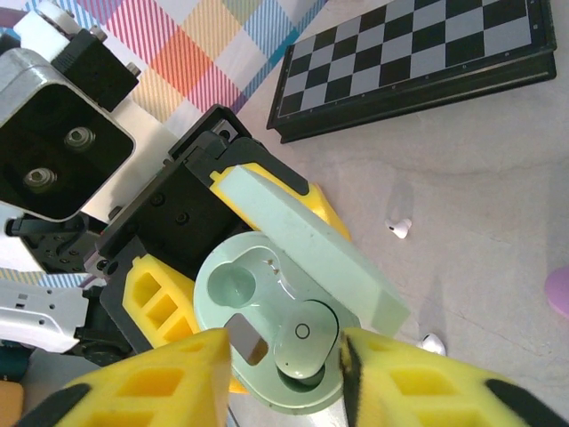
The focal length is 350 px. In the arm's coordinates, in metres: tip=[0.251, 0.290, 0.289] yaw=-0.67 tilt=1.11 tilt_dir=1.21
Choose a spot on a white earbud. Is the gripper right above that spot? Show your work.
White earbud: pixel (400, 229)
Where the gripper would land: (290, 348)
Error right in the image ~ -0.014 m (as if seen from straight overhead; perspective puts the point's pixel right of the landing spot)
Error up in the image ~ 0.169 m
Image right, in the arm's axes = (cos(yaw), sin(yaw)) = (cos(-0.67), sin(-0.67)) = (0.784, -0.621)
Image up, in the arm's axes = (-sin(yaw), cos(yaw)) = (0.621, 0.784)
Move = error right * image right + error up * image up = -0.014 * (0.784, -0.621) + 0.169 * (0.621, 0.784) = (0.094, 0.141) m
Target = tip + move = (0.251, 0.290) + (0.094, 0.141) = (0.345, 0.431) m
Distance to move = sqrt(0.094**2 + 0.141**2) = 0.169 m
Lined up (within 0.02 m)? 0.169 >= 0.02, so no
